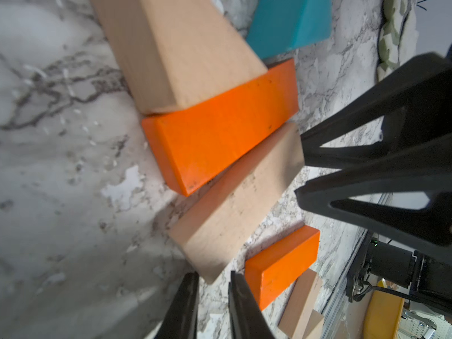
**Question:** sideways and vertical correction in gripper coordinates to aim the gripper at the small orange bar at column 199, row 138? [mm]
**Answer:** left by 5; up by 67

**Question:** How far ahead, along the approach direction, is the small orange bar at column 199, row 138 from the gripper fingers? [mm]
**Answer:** 6

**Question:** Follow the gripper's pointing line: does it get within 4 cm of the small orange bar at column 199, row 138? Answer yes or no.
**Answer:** No.

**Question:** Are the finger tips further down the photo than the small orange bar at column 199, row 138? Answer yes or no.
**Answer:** Yes.

